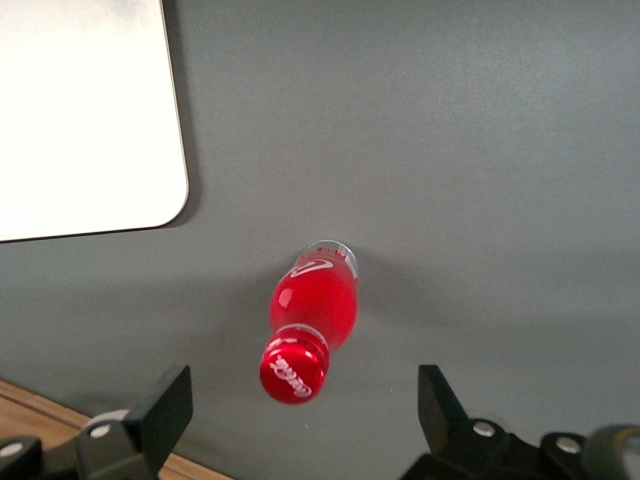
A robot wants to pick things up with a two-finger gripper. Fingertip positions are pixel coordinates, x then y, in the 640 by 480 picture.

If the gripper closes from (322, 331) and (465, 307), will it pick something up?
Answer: No

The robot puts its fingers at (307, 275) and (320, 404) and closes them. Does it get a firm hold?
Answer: Yes

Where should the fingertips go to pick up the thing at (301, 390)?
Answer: [[223, 338], [379, 329]]

